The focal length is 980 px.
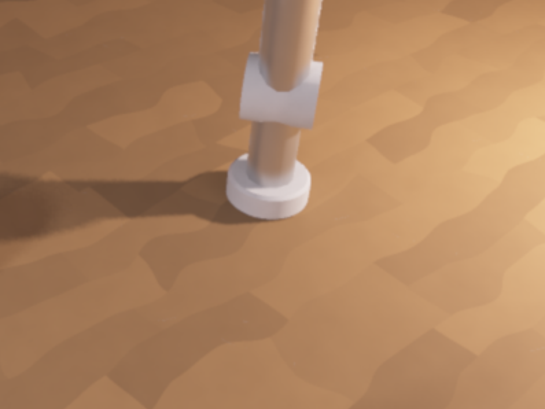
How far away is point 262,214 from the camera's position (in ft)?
3.879

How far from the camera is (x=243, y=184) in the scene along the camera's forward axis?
118.3 centimetres

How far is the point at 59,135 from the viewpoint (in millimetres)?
1282

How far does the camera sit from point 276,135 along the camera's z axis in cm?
113.8

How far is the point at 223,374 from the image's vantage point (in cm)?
98.5

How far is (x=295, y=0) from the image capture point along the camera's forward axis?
39.50 inches

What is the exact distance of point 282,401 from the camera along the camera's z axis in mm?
966
